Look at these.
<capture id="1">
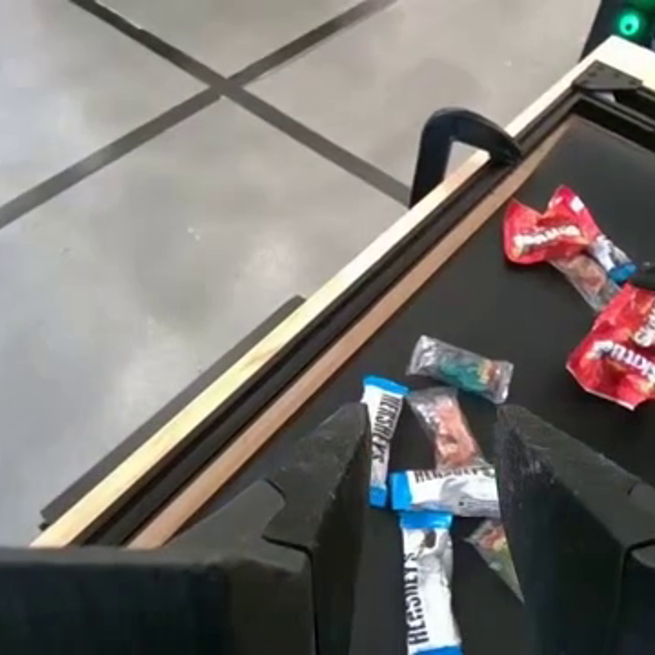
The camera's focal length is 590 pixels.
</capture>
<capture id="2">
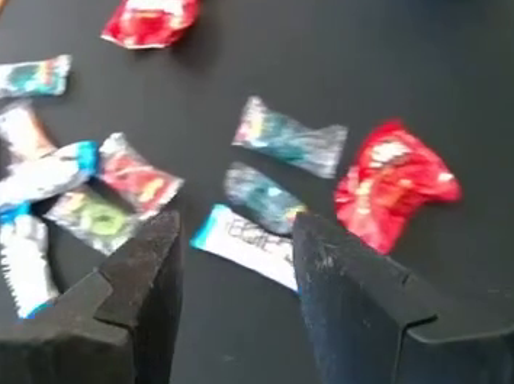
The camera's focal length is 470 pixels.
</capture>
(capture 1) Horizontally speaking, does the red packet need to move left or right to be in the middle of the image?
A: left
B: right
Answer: A
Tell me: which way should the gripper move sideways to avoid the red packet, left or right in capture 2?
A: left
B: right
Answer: B
